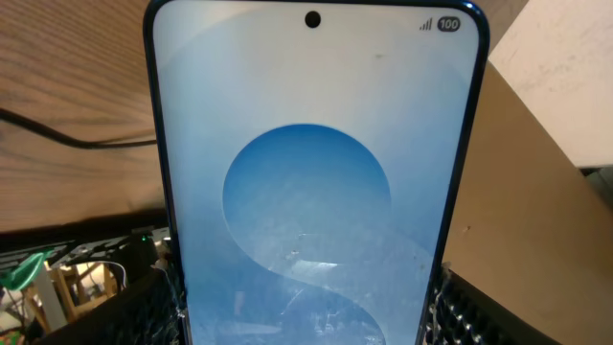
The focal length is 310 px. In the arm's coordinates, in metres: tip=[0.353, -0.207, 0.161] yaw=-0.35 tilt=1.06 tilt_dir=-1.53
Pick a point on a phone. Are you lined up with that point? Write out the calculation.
Phone: at (316, 92)
Spot straight below the gripper: (305, 282)
Error right in the picture ≈ 0.029 m
Error up in the picture ≈ 0.030 m
Picture right, in the arm's axes = (cos(yaw), sin(yaw)) = (cos(-0.35), sin(-0.35)) = (0.939, -0.343)
Picture up, in the arm's axes = (-sin(yaw), cos(yaw)) = (0.343, 0.939)
Move = error right × picture right + error up × picture up = 0.029 × (0.939, -0.343) + 0.030 × (0.343, 0.939) = (0.038, 0.018) m
Goal = tip + move = (0.353, -0.207) + (0.038, 0.018) = (0.391, -0.189) m
Length of the move = √(0.038² + 0.018²) = 0.042 m
Lined up (within 0.02 m)? 0.042 ≥ 0.02, so no
